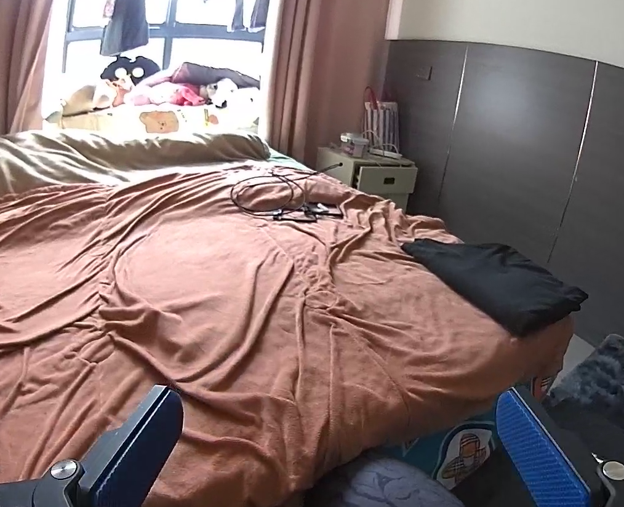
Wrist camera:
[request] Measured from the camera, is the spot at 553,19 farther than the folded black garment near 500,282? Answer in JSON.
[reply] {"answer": true}
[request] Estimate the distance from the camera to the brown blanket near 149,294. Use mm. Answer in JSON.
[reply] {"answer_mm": 575}
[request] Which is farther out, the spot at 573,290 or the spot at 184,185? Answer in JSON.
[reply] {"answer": "spot at 184,185"}
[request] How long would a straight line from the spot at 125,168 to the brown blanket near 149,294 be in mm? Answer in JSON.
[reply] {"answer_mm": 865}
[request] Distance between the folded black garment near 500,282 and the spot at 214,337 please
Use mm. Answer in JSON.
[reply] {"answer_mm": 530}
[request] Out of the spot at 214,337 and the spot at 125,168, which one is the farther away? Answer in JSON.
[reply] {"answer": "spot at 125,168"}
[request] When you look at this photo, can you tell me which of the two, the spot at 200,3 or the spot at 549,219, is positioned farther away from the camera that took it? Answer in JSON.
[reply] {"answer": "spot at 200,3"}
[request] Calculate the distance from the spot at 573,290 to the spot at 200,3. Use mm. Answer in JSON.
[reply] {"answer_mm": 2661}
